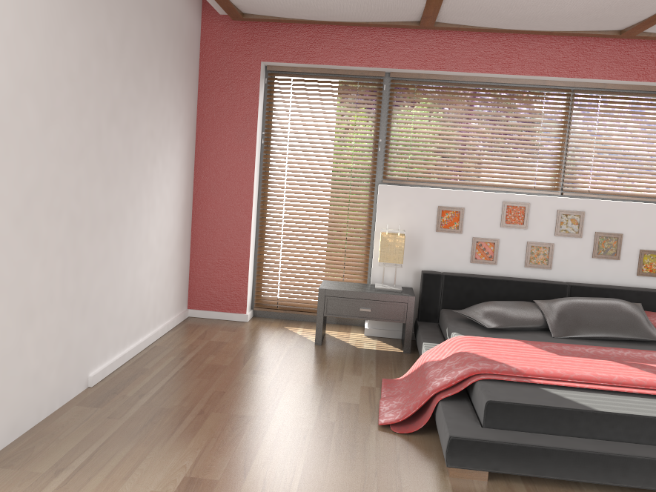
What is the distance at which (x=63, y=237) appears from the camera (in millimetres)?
3142

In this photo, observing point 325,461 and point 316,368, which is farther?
point 316,368

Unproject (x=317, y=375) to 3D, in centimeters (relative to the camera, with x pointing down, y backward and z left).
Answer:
(81, -410, 7)

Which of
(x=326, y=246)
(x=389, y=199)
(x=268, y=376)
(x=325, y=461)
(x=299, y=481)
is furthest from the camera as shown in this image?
(x=326, y=246)

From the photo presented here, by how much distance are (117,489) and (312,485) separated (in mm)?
758

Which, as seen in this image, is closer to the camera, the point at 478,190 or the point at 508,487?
the point at 508,487

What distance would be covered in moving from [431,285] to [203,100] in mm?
2326

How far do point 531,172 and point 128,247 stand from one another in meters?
3.23

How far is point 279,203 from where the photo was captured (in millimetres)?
5485

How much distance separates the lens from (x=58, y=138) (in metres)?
3.02

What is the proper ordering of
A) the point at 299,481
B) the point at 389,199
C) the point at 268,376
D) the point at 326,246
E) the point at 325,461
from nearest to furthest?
the point at 299,481, the point at 325,461, the point at 268,376, the point at 389,199, the point at 326,246

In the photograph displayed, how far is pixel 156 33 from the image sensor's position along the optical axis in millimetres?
4203

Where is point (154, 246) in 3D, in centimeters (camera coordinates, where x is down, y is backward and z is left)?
(0, -449, 119)

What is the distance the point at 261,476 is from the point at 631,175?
4.00 meters

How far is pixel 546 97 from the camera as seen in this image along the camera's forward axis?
5250 mm

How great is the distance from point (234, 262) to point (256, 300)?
1.38ft

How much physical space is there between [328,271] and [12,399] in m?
3.06

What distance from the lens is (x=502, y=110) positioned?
526 cm

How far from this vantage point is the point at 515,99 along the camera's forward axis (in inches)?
209

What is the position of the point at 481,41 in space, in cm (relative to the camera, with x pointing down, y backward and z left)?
(-156, -506, -117)

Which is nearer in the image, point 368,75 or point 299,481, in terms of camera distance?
point 299,481

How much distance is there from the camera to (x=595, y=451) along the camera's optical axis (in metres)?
2.74

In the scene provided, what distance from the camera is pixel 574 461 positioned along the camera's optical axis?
2.74 metres
